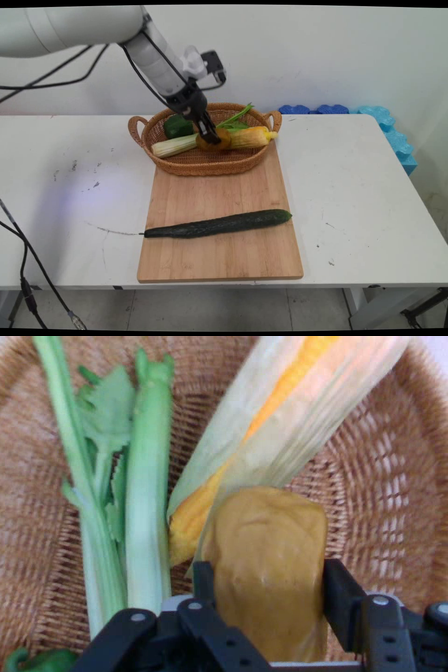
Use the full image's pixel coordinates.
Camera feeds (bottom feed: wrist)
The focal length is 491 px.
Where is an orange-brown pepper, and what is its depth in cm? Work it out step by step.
Pixel: (272, 572)
Edge pixels: (214, 574), (322, 574)
Size in the image = 322 - 214 = 108 px
Real size ~ 3.9 cm
Distance from the camera = focal length * real size / size in the image = 491 * 3.9 / 108 = 17.7 cm
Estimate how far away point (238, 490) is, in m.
0.226
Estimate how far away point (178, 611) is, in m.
0.142
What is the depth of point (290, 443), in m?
0.218
